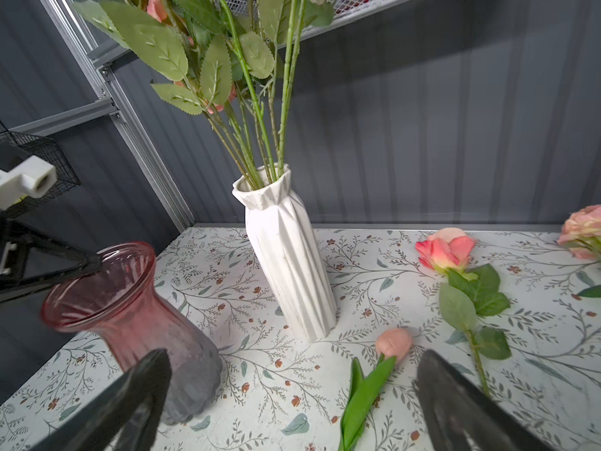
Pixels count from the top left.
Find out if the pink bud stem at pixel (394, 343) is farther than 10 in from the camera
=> yes
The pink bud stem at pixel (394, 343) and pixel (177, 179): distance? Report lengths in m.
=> ~0.723 m
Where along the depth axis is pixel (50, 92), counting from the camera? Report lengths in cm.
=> ~54.1 cm
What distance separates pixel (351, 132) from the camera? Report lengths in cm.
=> ~48.8 cm
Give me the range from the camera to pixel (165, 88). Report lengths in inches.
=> ~9.4 in
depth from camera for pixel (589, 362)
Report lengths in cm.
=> ~27.9 cm
